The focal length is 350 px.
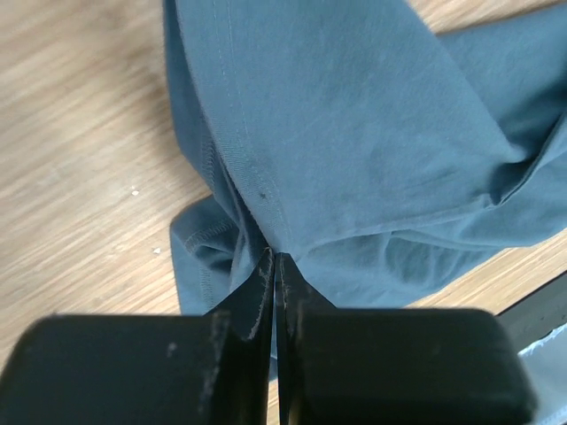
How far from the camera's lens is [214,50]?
14.3 cm

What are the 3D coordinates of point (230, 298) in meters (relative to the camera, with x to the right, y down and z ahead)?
(-0.014, 0.022, 0.092)

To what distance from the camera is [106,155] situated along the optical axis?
0.160 m

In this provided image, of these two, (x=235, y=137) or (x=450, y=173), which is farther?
(x=450, y=173)

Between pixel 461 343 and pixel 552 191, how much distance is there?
27.3cm

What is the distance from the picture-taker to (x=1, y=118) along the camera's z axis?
14.0 cm

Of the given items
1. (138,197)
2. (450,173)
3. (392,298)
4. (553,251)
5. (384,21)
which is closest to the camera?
(384,21)

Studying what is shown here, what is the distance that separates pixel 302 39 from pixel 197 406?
0.158m

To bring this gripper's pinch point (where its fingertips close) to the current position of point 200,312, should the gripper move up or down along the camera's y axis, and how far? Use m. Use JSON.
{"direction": "down", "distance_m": 0.045}

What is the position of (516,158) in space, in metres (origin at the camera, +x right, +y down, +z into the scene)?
(0.144, -0.035, 0.214)

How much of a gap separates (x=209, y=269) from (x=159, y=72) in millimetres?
106

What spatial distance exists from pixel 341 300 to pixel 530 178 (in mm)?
147

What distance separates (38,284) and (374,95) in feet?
0.654

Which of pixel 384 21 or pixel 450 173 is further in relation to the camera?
pixel 450 173

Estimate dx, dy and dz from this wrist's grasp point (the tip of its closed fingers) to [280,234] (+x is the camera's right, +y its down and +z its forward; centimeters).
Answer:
(0.1, -0.8, 2.7)

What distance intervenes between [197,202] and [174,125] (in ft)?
0.148

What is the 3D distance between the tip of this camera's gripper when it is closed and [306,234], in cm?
5.4

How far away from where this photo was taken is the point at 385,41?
15.9cm

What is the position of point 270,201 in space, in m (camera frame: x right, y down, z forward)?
(-0.007, -0.007, 0.174)

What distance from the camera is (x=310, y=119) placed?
0.175 m

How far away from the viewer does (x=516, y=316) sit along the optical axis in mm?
397

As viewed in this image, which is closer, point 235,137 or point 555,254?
point 235,137

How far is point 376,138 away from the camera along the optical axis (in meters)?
0.188

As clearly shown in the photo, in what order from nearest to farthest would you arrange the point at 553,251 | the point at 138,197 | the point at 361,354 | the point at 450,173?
the point at 361,354, the point at 138,197, the point at 450,173, the point at 553,251

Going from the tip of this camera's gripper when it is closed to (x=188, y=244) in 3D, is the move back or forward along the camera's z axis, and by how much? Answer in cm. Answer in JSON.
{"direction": "forward", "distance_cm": 3.6}

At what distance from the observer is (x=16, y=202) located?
0.157 meters

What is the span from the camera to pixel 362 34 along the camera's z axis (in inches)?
6.16
